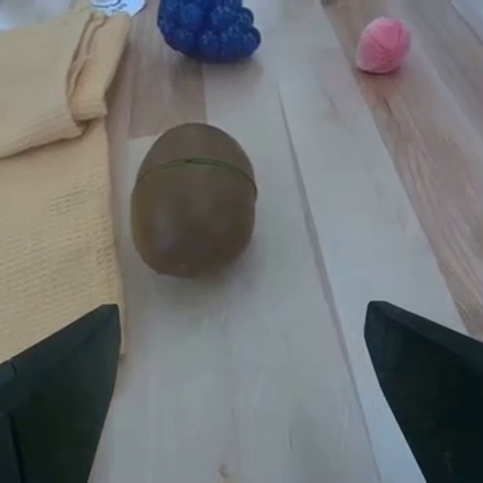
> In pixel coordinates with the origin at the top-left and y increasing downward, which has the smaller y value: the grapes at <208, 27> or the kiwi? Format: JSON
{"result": "the grapes"}
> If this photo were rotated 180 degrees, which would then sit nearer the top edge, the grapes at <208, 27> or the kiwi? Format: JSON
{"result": "the kiwi"}
